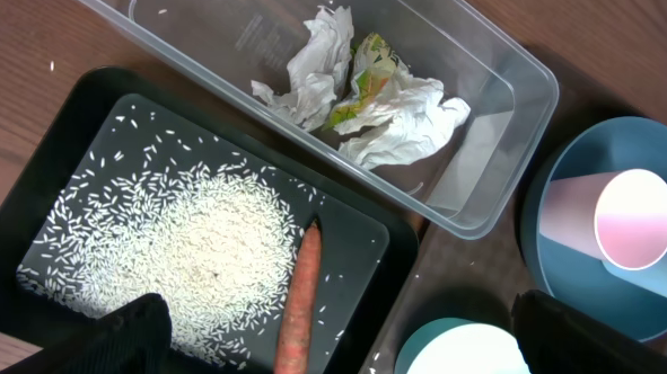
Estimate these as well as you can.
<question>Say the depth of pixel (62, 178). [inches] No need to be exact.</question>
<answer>11 in from the camera.</answer>
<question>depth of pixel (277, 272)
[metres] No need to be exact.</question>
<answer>Somewhere near 0.30 m.</answer>
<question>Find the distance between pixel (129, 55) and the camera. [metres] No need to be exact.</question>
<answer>0.28 m from the camera.</answer>
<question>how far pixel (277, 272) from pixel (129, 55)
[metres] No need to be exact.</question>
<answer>Looks like 0.21 m.</answer>
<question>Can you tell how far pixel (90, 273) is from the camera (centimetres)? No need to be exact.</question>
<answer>Maybe 28 cm.</answer>
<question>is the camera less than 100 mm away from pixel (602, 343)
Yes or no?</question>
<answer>Yes</answer>
